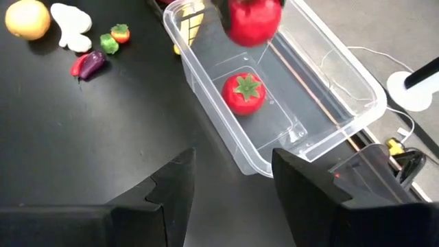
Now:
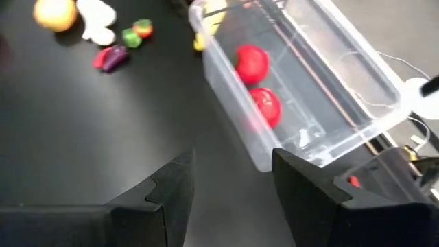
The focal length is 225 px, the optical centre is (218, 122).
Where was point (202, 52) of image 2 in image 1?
[180, 56]
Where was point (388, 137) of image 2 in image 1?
[369, 133]
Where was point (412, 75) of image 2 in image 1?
[396, 68]
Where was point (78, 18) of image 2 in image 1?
[52, 25]
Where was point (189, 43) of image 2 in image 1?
[168, 47]
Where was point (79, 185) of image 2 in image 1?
[58, 198]
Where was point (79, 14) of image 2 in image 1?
[52, 22]
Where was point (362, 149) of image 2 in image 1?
[344, 146]
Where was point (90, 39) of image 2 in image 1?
[66, 46]
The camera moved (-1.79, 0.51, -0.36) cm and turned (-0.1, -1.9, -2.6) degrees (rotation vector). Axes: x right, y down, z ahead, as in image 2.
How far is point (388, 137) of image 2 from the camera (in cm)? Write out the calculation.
Match in image 1: (369, 133)
Lens distortion: small
Corrected for the turn = (369, 133) rotated by (0.1, 1.9, 2.6) degrees = (379, 140)
Parallax in x = 379 - 388 = -9 px, too small to triangulate
Estimated depth: about 38.3 cm
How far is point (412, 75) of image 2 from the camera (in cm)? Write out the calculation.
Match in image 1: (396, 68)
Lens distortion: small
Corrected for the turn = (396, 68) rotated by (0.1, 1.9, 2.6) degrees = (411, 75)
Parallax in x = 411 - 412 = -1 px, too small to triangulate
Estimated depth: about 150.9 cm
